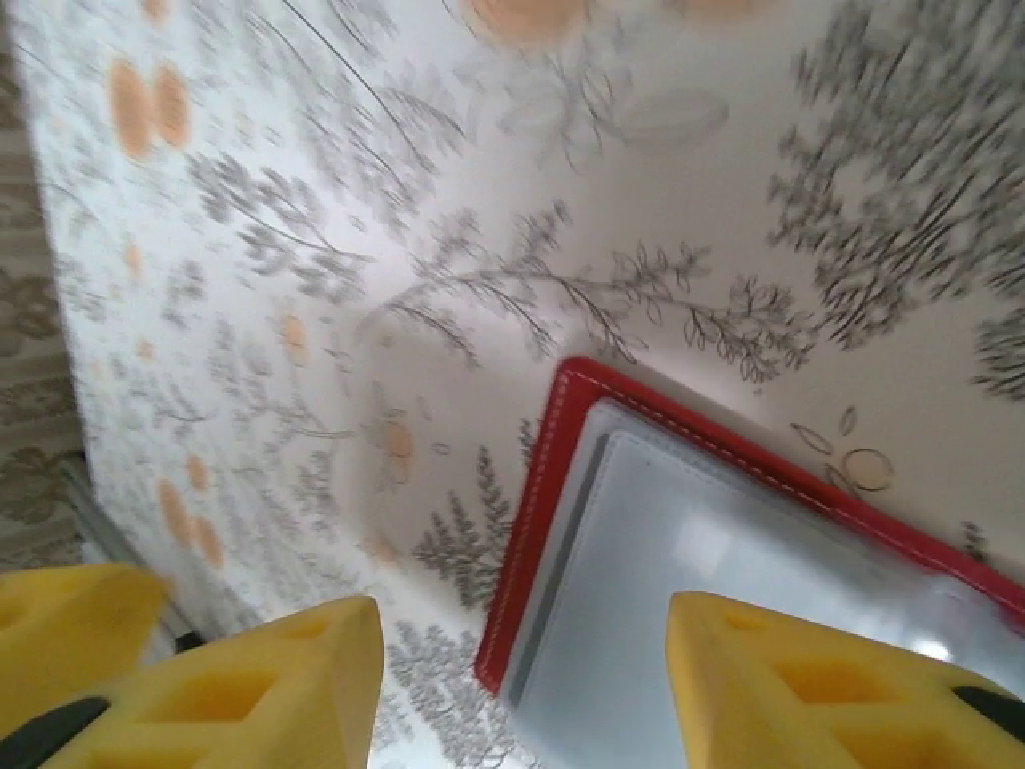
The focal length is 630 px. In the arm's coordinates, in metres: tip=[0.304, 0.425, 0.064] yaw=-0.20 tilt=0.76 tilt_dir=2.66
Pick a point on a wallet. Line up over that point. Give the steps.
Wallet: pixel (529, 531)
Where the gripper would land: (679, 513)
Offset right in the image ≈ -0.040 m
Offset up in the image ≈ -0.017 m
Image right, in the arm's axes = (cos(yaw), sin(yaw)) = (cos(-0.20), sin(-0.20)) = (0.980, -0.199)
Image up, in the arm's axes = (-sin(yaw), cos(yaw)) = (0.199, 0.980)
Move = offset right × image right + offset up × image up = -0.040 × (0.980, -0.199) + (-0.017) × (0.199, 0.980) = (-0.043, -0.009) m
Target = tip + move = (0.304, 0.425) + (-0.043, -0.009) = (0.261, 0.416) m
Distance to move = √((-0.043)² + (-0.009)²) = 0.044 m
Already lined up (within 0.02 m)? 0.044 ≥ 0.02, so no
